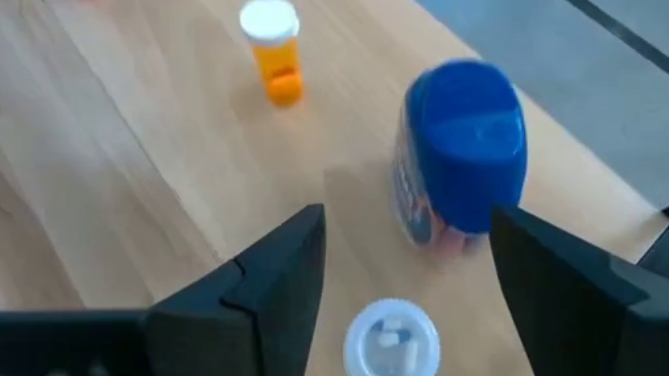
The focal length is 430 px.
* **the blue bottle @ (461, 147) or the orange bottle @ (269, 23) nearest fingertips:** the blue bottle
